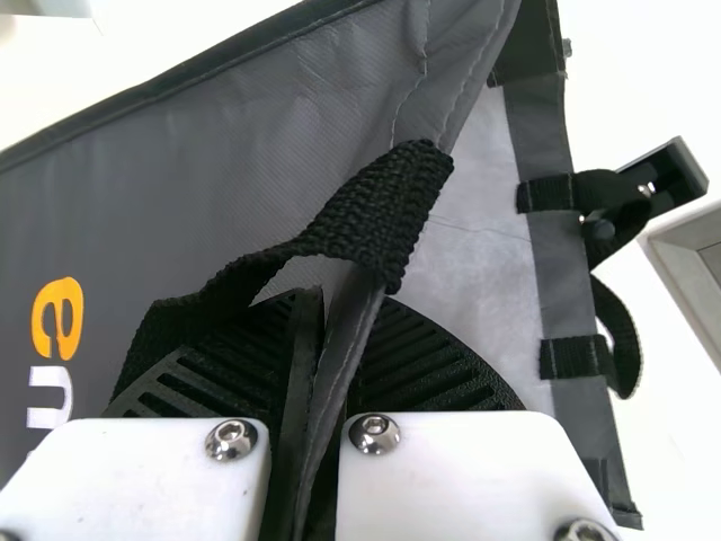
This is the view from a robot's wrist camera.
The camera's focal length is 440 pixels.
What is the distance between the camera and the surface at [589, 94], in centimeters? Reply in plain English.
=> The surface at [589, 94] is at a depth of 42 centimeters.
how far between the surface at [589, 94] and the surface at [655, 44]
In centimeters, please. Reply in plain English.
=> The vector from the surface at [589, 94] to the surface at [655, 44] has a length of 6 centimeters.
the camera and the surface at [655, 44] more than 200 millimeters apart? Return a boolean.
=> True
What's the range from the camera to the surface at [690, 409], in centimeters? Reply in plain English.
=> The surface at [690, 409] lies at roughly 48 centimeters from the camera.
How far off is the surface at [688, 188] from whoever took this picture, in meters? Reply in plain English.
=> The range from the camera to the surface at [688, 188] is 0.28 meters.
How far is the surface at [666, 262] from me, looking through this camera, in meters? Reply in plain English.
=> The surface at [666, 262] is at a depth of 0.44 meters.
